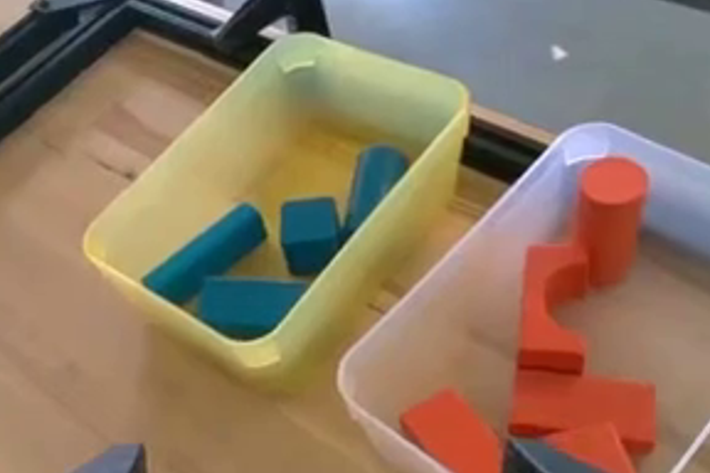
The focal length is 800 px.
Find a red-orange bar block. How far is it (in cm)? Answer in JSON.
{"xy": [563, 400], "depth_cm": 35.5}
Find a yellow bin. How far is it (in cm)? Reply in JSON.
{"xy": [326, 99], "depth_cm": 48.2}
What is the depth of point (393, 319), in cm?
34.8
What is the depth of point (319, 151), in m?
0.501
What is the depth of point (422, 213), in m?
0.427
